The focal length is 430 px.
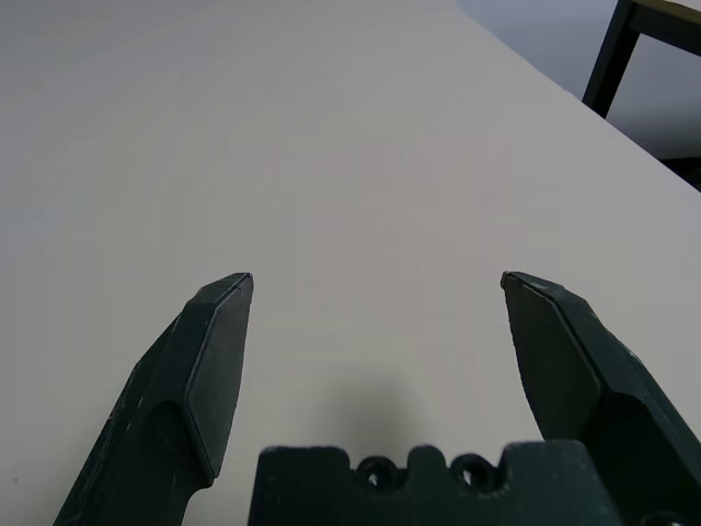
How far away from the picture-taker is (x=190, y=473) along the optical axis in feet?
0.268

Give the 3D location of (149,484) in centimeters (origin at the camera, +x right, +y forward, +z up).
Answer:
(-3.1, 6.9, -3.6)

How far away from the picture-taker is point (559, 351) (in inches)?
3.64

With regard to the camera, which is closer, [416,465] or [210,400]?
[416,465]

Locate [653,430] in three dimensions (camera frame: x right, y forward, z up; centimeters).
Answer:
(5.1, 7.0, -2.7)

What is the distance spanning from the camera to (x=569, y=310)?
95 millimetres

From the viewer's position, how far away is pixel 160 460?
73 mm

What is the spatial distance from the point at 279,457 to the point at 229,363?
0.043m

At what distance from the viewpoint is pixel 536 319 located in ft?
0.343

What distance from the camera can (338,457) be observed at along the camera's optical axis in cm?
6.1

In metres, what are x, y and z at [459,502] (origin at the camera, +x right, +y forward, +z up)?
(0.015, 0.055, -0.031)

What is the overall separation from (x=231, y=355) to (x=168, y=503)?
3.5 cm

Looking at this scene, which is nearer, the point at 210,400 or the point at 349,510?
the point at 349,510

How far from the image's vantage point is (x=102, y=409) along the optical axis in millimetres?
161

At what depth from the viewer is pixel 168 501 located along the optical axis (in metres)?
0.074

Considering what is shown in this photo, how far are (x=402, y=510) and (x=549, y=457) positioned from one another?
0.073ft

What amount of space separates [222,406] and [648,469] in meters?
0.080

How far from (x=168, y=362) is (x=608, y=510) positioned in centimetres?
7.3

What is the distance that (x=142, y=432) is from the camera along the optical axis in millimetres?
69
